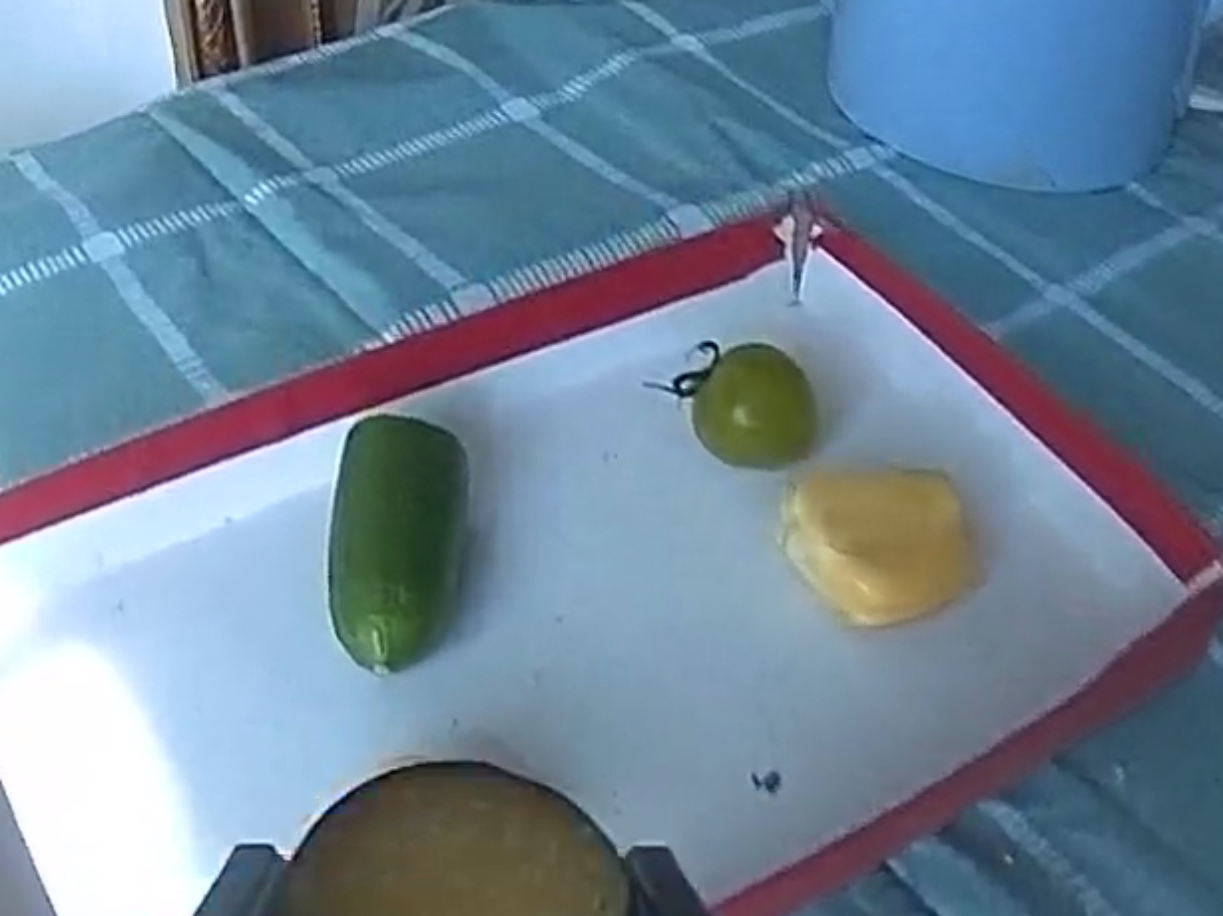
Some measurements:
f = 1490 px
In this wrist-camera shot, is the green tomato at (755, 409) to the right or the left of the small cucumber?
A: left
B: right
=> B: right
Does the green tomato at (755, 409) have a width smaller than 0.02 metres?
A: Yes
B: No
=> B: No
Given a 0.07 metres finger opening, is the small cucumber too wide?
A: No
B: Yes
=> A: No
